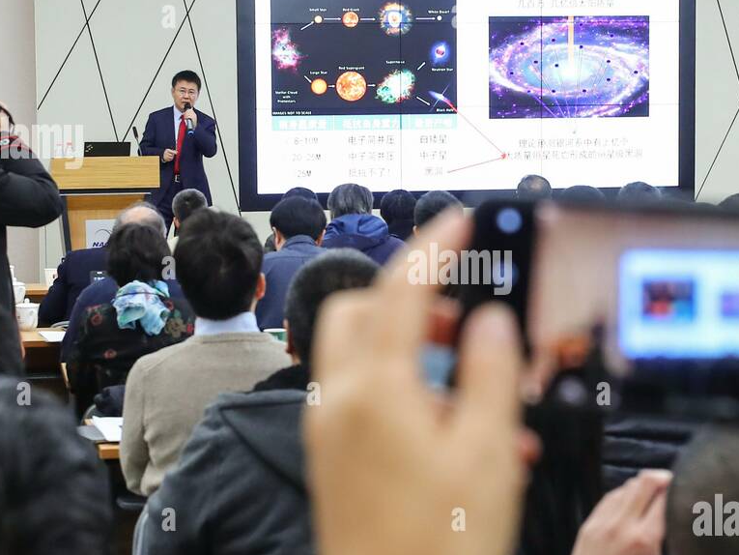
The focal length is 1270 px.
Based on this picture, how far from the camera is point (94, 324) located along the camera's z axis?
3737 mm

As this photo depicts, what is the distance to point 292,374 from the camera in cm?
216

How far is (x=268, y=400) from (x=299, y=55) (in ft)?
21.4

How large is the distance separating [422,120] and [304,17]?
1.00 metres

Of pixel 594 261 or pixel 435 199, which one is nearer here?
pixel 594 261

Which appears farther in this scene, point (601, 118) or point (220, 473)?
point (601, 118)

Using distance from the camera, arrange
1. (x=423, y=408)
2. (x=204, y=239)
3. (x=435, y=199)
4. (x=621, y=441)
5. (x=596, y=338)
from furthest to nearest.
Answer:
(x=435, y=199) > (x=204, y=239) > (x=621, y=441) > (x=596, y=338) > (x=423, y=408)

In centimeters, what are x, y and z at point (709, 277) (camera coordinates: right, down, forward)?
(14, 0, 52)

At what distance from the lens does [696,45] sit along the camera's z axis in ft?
28.4

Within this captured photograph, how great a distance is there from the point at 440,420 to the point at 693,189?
335 inches

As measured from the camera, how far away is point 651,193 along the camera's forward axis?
5.40 meters

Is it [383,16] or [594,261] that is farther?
[383,16]

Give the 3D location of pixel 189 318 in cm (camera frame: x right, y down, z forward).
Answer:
(-53, 12, 382)

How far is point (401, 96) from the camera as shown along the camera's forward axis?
8380 millimetres

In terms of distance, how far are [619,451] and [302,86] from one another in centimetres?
672

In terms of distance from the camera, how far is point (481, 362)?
0.41 meters

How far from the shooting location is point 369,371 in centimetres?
41

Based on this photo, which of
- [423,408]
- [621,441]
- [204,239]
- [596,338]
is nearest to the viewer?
[423,408]

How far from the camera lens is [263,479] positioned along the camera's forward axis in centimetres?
205

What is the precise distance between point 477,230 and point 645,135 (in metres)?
8.32

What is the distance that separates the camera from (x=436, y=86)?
8397mm

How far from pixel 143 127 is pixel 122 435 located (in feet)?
18.5

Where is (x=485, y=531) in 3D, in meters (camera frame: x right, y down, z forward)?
(0.04, 0.08, 0.41)
